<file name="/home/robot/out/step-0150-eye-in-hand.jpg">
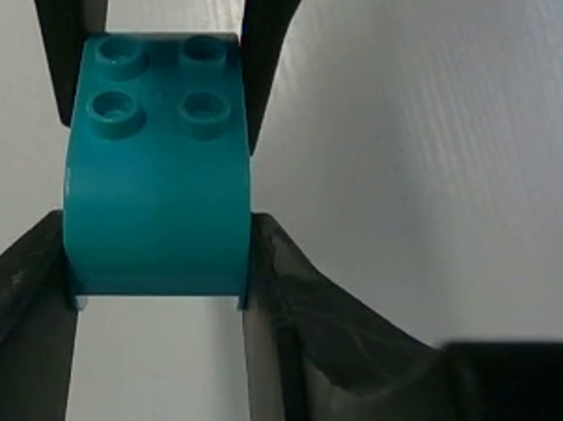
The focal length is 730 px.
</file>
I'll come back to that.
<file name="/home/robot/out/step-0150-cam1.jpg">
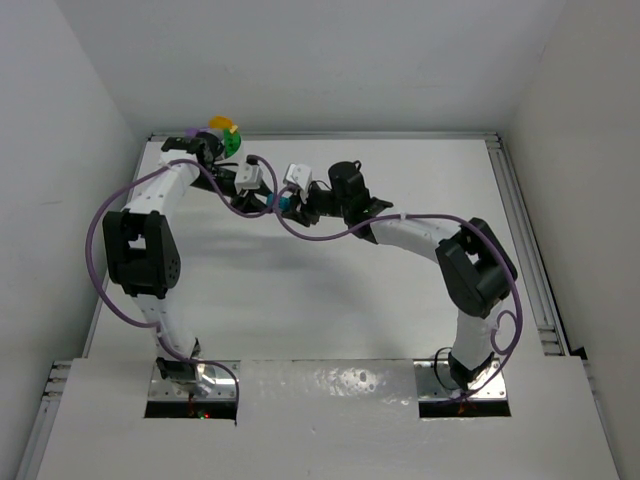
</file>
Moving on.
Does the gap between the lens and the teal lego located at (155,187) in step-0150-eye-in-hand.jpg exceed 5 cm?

Yep

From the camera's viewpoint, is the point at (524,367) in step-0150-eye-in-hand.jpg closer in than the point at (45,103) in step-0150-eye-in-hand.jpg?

Yep

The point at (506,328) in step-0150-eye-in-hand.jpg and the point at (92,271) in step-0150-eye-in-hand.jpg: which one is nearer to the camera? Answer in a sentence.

The point at (92,271) in step-0150-eye-in-hand.jpg is the nearer one.

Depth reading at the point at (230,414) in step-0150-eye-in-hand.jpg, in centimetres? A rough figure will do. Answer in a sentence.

The depth is 31 cm.

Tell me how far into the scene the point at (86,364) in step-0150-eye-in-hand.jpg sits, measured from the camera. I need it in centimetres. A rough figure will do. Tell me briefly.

About 32 cm from the camera.

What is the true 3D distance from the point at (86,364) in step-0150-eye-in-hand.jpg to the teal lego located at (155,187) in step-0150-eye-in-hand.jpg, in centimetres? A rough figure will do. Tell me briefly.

Close to 21 cm.

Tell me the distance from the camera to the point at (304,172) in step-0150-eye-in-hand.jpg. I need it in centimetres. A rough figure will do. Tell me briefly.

Roughly 33 cm from the viewpoint.

